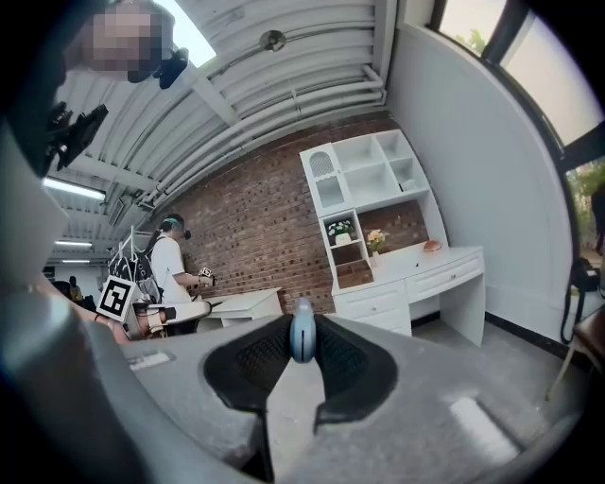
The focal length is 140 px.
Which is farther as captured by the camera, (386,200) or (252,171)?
(252,171)

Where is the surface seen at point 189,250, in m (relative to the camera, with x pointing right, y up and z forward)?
(-1.748, -0.120, 1.830)

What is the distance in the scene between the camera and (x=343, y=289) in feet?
2.443

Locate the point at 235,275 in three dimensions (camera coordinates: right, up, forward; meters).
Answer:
(-0.836, -0.409, 1.622)

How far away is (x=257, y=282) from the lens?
1.555 meters

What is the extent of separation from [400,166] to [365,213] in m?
0.575

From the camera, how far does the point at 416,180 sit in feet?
3.387

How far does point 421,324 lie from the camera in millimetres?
1089

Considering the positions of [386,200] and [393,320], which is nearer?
[393,320]

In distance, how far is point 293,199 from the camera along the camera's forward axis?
1525 millimetres

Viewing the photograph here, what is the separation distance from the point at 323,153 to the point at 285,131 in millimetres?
873

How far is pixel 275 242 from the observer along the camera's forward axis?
1537 millimetres

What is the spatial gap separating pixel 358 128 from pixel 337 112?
316 mm

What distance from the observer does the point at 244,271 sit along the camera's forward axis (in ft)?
5.246

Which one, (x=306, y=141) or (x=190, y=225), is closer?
(x=306, y=141)

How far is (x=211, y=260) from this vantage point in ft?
5.639

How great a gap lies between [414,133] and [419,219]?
98.5 cm

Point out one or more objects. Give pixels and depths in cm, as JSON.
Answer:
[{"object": "box", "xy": [354, 275], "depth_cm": 73.8}]
